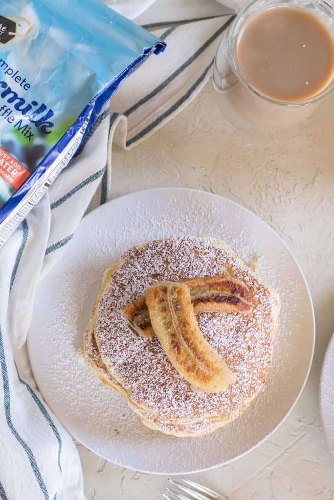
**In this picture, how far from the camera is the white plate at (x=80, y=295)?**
About 66.4 centimetres

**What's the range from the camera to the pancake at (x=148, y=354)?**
About 61.7 centimetres

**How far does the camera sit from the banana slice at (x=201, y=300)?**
About 59.6 centimetres

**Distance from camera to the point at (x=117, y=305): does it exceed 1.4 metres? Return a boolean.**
False

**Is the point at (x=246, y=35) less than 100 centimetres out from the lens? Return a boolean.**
True

